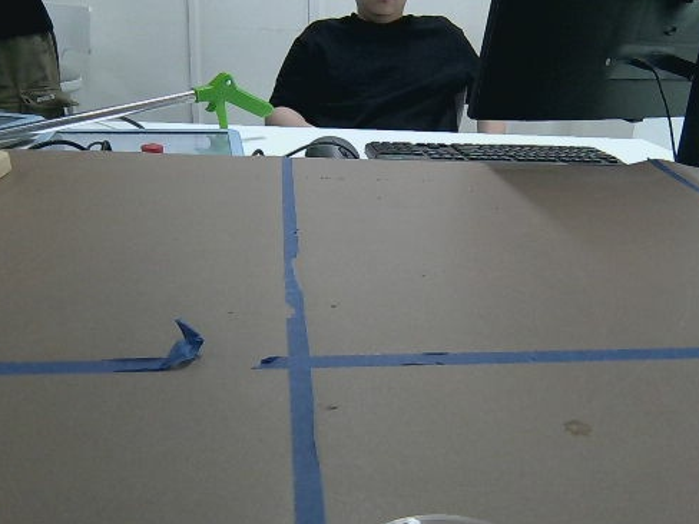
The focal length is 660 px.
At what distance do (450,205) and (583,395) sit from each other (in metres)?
0.280

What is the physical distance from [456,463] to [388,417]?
37 millimetres

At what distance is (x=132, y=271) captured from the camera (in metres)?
0.396

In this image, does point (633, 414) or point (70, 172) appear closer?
point (633, 414)

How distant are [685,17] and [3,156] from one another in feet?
2.499

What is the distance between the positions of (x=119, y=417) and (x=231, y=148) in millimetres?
776

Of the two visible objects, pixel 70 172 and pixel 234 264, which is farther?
pixel 70 172

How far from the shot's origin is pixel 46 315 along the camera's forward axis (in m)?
0.340

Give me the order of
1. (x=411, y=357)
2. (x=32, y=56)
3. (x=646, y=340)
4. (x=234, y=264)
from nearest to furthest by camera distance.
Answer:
(x=411, y=357) → (x=646, y=340) → (x=234, y=264) → (x=32, y=56)

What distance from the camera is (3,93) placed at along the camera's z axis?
5.068 feet

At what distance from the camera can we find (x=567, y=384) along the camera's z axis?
302 mm

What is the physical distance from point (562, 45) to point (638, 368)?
1.737 feet

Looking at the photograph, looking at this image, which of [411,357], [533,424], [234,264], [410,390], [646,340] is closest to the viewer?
[533,424]

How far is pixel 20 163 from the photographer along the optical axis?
1.951ft

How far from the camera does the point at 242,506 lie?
0.223m

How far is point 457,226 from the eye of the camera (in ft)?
1.645

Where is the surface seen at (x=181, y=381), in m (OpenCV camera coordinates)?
(-0.073, 0.052, 0.290)

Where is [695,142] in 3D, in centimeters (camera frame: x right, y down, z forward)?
(41.4, -14.3, 77.8)

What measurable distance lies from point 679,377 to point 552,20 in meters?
0.525

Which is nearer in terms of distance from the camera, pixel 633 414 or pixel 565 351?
pixel 633 414

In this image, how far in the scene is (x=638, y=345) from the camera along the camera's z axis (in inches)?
13.35

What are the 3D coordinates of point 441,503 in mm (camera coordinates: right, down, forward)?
(32, 83, 226)

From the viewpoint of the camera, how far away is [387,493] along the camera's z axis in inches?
9.06
